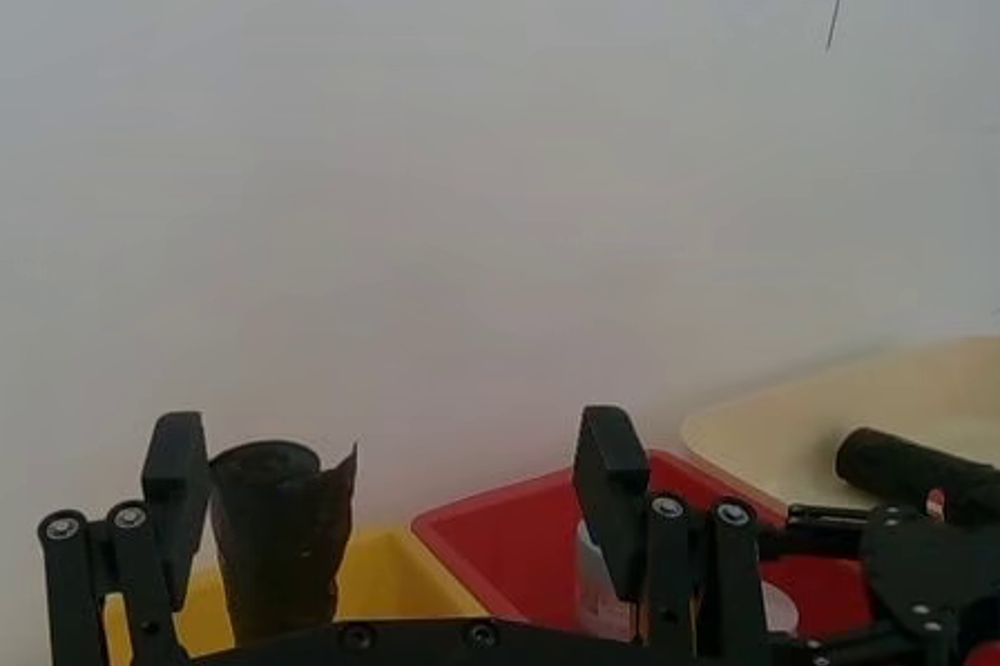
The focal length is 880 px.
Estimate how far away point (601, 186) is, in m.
0.569
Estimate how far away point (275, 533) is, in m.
0.343
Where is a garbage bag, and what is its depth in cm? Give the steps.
Pixel: (280, 533)
Opposite edges: (217, 543), (347, 543)
Apparent size = 347 − 217 = 130 px
True size ≈ 5.2 cm
Distance = focal length × true size ÷ apparent size = 880 × 5.2 ÷ 130 = 35.2 cm
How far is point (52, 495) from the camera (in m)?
0.475
